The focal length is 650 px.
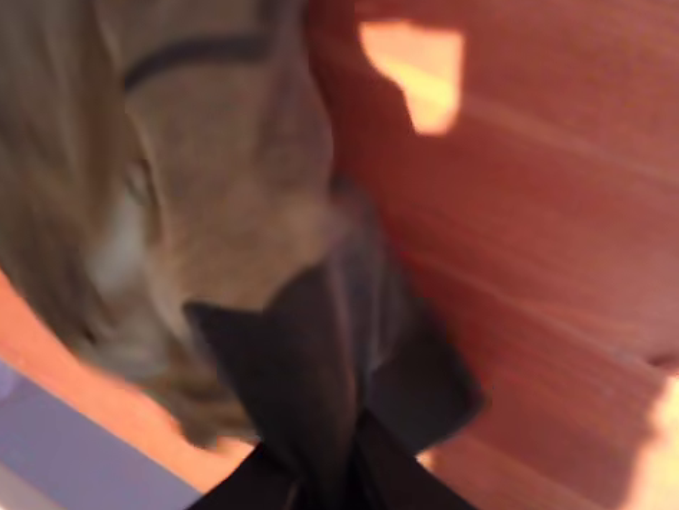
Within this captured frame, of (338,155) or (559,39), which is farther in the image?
(338,155)

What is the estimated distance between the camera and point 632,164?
17.2 cm

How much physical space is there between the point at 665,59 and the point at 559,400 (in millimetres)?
97

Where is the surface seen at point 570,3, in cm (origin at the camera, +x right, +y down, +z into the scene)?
(5.7, -6.3, 16.8)

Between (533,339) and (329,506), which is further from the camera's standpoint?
(533,339)

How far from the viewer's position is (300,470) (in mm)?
97

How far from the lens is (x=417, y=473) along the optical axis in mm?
96

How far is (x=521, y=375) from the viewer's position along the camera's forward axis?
0.653 feet

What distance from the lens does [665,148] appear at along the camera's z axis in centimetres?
16.8

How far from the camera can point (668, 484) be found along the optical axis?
0.19 m

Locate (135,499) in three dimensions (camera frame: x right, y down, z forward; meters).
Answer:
(-0.092, 0.110, 0.289)

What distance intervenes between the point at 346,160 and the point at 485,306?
2.42 inches

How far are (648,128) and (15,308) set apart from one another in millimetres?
247

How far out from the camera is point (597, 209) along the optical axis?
0.18m

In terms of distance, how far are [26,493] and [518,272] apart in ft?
0.87

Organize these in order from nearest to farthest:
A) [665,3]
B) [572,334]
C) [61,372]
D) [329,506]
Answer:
[329,506], [665,3], [572,334], [61,372]

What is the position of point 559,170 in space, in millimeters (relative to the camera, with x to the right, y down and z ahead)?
(59, -23, 179)

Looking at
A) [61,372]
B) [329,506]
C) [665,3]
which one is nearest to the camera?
[329,506]

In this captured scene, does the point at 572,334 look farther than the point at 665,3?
Yes

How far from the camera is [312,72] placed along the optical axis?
19.8cm

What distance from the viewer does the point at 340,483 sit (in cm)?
10.4

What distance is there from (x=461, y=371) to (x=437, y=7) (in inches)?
4.20

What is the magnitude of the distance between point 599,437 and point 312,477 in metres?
0.12
